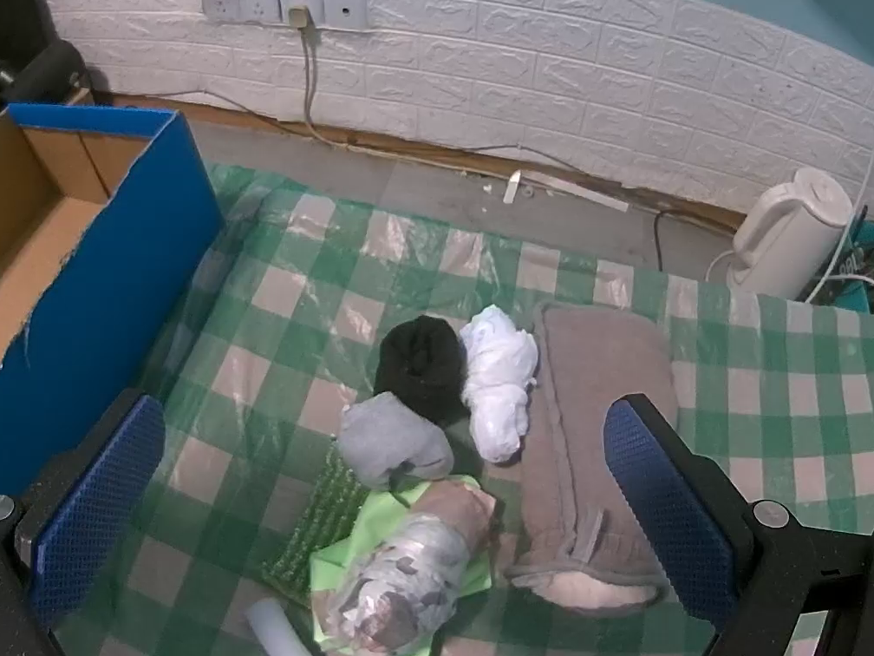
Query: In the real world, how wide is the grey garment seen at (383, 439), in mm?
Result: around 52 millimeters
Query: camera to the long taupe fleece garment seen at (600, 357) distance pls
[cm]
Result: around 32.5 centimeters
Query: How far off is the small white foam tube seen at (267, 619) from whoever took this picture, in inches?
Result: around 9.1 inches
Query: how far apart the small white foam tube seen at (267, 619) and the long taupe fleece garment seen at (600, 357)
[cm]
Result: around 25.7 centimeters
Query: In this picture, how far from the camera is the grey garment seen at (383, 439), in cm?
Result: around 26.8 centimeters
